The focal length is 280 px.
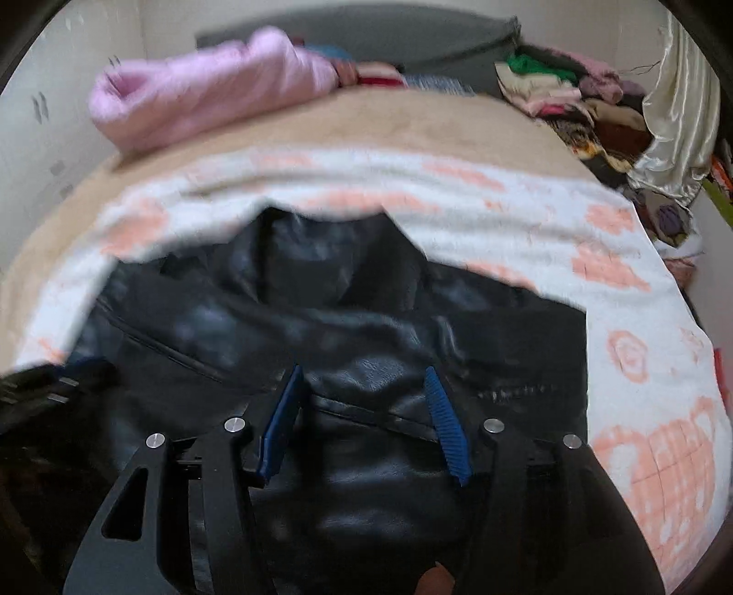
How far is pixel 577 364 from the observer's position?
0.14 meters

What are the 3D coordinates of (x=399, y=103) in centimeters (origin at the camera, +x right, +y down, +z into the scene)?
(12.2, -70.1, 81.2)

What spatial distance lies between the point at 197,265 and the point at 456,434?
255 millimetres

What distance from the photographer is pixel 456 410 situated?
0.09 meters

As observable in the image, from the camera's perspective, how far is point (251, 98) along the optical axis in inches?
25.25

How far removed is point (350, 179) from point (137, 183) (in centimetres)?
55.3

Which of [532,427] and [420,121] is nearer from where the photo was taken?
[532,427]

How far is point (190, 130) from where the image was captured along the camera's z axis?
2.033 feet

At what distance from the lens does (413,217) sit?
297mm

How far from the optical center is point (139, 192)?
0.40 metres

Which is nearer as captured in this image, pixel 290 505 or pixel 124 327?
pixel 290 505

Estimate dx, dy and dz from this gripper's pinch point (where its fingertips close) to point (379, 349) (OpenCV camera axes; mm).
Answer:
(7, -9, 26)

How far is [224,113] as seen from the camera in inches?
24.89

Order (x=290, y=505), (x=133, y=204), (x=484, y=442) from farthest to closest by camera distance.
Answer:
1. (x=133, y=204)
2. (x=290, y=505)
3. (x=484, y=442)

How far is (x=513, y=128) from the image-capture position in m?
0.69

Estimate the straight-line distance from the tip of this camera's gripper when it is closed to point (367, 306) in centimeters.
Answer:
7.2

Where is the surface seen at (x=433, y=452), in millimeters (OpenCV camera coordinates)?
(34, 75, 121)

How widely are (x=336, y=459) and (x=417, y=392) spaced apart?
5.4 centimetres

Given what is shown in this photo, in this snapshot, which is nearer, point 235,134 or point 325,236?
point 325,236

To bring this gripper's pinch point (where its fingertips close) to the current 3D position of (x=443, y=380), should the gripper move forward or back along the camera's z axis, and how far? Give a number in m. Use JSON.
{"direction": "back", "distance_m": 0.024}

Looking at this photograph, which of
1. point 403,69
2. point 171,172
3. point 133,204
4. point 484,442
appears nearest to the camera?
point 484,442

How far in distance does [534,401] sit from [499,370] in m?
0.03

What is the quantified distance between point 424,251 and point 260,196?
228 mm

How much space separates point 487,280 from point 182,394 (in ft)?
0.80

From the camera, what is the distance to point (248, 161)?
39.6cm

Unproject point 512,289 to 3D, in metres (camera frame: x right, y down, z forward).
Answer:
(0.123, -0.009, 0.211)

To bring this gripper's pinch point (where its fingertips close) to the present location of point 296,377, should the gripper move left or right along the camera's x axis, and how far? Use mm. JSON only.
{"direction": "left", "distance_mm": 29}
